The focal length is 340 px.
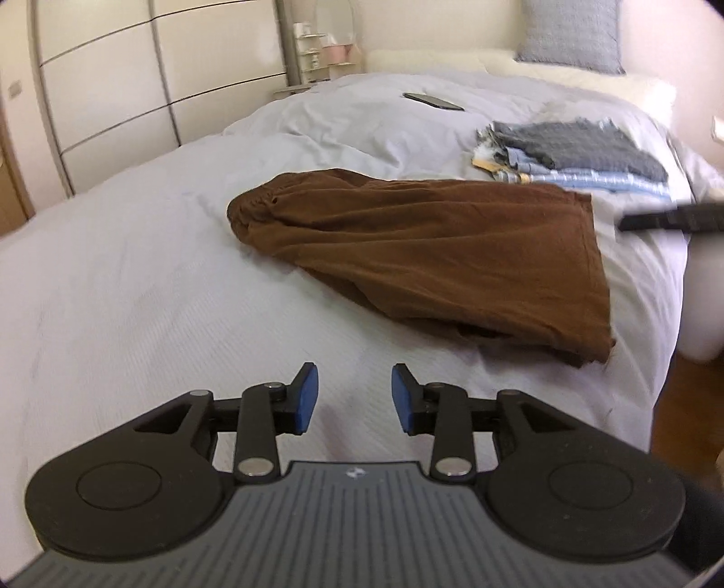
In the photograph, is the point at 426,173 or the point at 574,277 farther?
the point at 426,173

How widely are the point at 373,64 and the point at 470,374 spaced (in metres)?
1.743

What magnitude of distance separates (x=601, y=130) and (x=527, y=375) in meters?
0.590

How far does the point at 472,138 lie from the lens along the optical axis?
0.569m

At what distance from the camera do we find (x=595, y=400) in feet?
0.529

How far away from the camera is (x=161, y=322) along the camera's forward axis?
275 millimetres

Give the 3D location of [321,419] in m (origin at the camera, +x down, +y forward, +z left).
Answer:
(0.072, 0.175, 0.020)

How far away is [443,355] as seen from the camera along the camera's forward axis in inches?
7.72

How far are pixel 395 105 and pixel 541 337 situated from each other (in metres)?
0.649

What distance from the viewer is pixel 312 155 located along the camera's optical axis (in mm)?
641

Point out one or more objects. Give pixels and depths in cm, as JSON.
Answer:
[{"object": "bed", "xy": [136, 281], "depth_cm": 35.1}]

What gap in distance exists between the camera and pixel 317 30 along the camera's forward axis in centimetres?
172.3

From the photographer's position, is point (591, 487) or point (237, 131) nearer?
point (591, 487)

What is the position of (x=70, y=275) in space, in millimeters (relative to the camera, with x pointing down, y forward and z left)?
(-24, 379, 446)

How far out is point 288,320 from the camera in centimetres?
24.8

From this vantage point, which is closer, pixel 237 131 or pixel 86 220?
pixel 86 220

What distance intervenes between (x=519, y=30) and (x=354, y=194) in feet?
4.304

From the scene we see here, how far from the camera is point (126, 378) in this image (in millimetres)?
210
